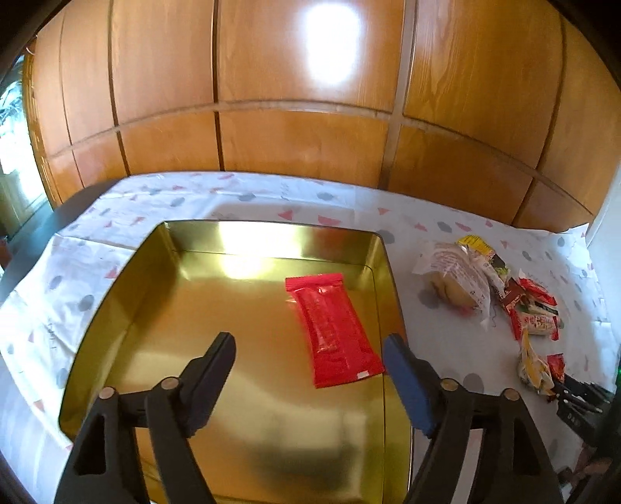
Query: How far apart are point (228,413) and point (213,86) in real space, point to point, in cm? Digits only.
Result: 57.9
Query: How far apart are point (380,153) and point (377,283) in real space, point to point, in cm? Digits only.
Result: 32.6
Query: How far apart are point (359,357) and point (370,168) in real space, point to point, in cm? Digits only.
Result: 40.7
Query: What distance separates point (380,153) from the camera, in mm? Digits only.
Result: 434
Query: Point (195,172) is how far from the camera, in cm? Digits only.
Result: 48.8
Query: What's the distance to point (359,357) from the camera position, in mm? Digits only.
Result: 193
